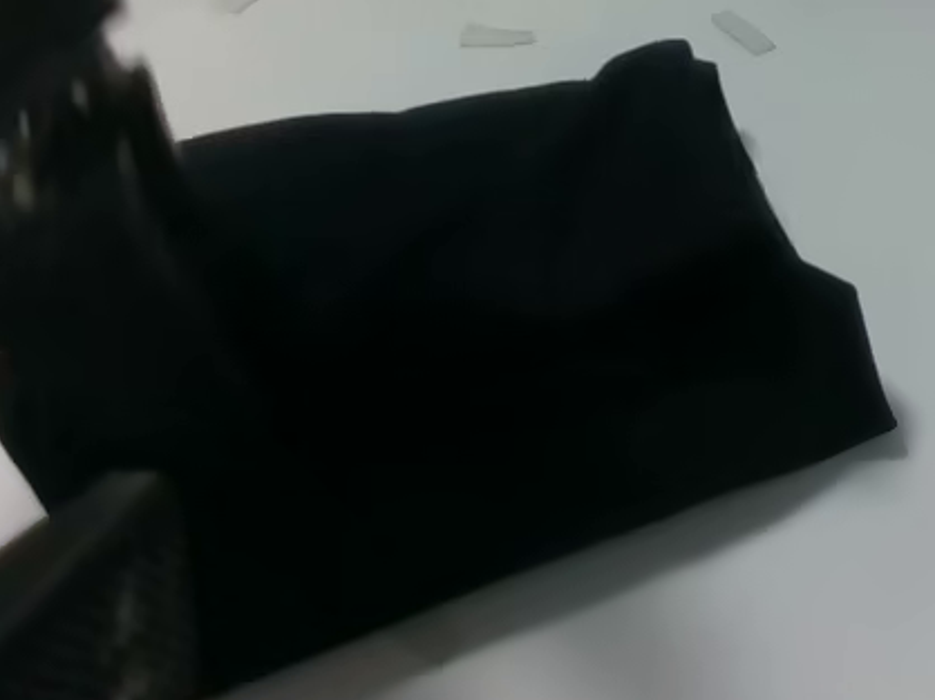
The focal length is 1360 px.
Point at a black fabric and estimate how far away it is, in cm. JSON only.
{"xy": [466, 338], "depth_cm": 43.0}
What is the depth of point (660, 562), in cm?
40.8
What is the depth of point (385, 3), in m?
0.573
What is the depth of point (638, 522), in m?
0.405
